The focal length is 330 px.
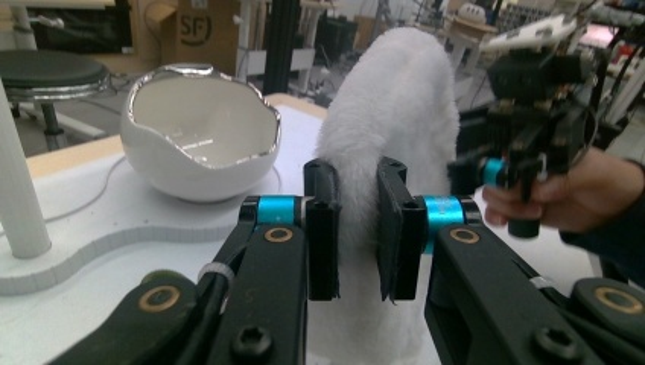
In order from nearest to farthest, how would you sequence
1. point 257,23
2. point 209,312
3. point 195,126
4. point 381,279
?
point 209,312 < point 381,279 < point 195,126 < point 257,23

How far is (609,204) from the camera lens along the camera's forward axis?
25.4 cm

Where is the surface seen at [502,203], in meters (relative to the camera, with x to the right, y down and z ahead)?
(0.143, 0.016, 0.260)

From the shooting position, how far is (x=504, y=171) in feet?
0.731

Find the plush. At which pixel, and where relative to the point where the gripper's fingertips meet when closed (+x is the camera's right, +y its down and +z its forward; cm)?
(396, 98), offset (1.9, -4.1, 1.7)

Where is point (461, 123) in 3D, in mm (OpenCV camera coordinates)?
(107, -45, 254)

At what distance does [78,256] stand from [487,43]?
327 millimetres

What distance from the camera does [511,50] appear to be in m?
0.225

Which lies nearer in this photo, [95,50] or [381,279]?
[381,279]

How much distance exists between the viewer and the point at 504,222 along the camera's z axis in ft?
0.902

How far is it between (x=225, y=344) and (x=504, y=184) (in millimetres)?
225

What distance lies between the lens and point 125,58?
95.66 inches

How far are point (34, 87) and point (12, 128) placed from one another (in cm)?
83.3

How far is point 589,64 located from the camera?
213 mm

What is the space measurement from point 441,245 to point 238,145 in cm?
30.2

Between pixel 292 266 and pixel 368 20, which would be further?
pixel 368 20

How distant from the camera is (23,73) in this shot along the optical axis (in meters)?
0.810

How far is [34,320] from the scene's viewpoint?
200mm
